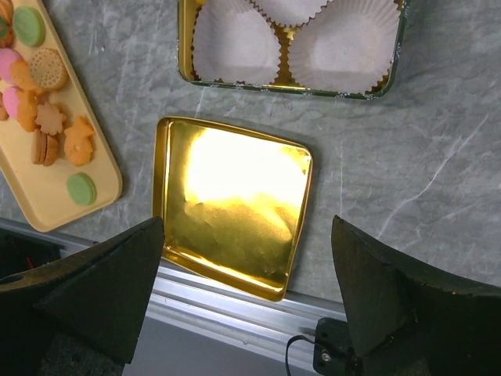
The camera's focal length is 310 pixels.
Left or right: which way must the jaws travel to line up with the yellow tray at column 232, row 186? Left.
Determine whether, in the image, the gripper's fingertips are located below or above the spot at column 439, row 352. Above.
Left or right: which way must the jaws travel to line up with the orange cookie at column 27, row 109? Left.
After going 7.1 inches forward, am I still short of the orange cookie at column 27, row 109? Yes.
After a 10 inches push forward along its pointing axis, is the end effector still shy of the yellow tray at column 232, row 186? No.
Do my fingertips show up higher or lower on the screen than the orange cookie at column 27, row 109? Lower.
